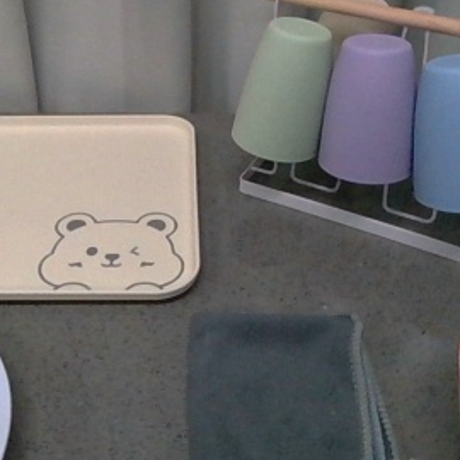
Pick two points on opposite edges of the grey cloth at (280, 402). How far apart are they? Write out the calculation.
Real size ≈ 12.3 cm
Edges: (188, 402), (382, 402)
Size in pixels = 382 - 188 = 194 px
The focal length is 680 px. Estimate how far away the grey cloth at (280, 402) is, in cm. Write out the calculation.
Distance from the camera = focal length × real size / size in pixels = 680 × 12.3 / 194 = 43.1 cm
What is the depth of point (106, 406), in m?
0.434
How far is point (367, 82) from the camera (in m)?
0.525
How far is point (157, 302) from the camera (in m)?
0.519
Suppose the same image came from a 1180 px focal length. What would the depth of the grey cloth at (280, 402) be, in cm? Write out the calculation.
Distance from the camera = focal length × real size / size in pixels = 1180 × 12.3 / 194 = 74.8 cm
